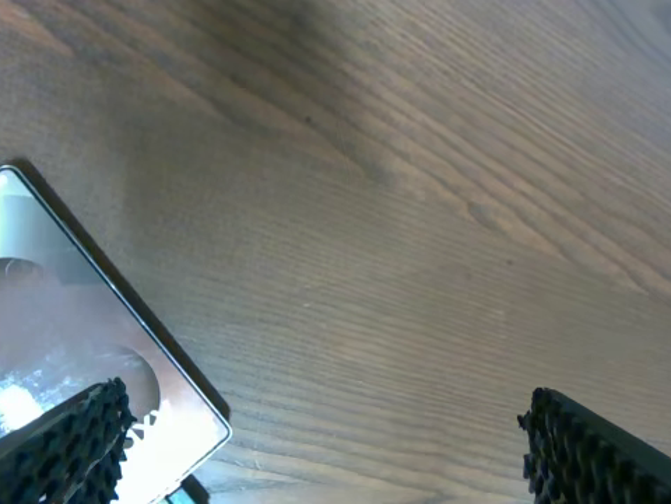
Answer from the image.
the phone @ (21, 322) sideways distance from gripper	5.5 in to the left
the phone approach depth from the jaw tips	3.7 in
